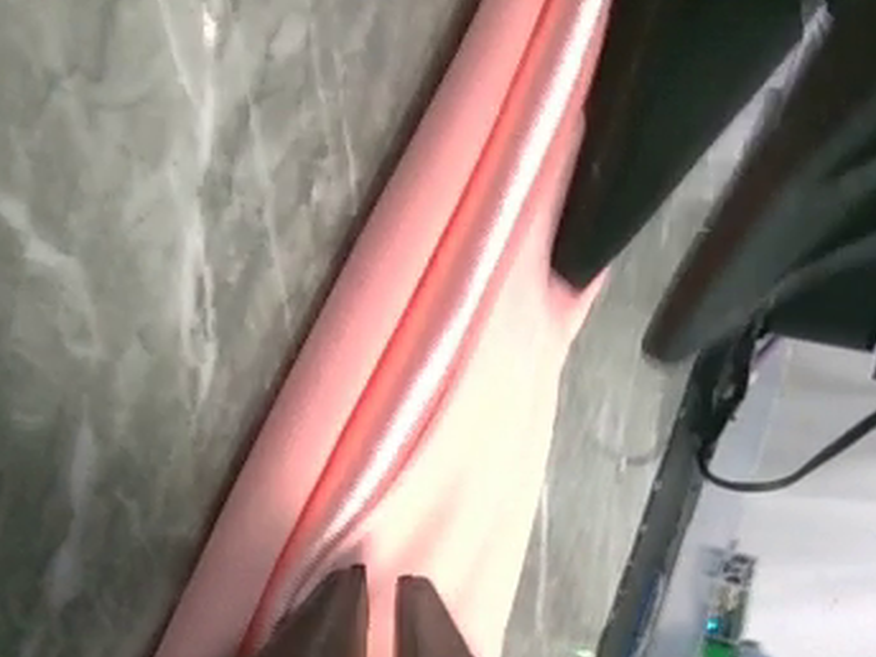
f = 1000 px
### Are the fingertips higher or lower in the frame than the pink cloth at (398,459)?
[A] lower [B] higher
A

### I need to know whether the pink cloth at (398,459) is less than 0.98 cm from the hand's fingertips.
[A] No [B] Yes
A

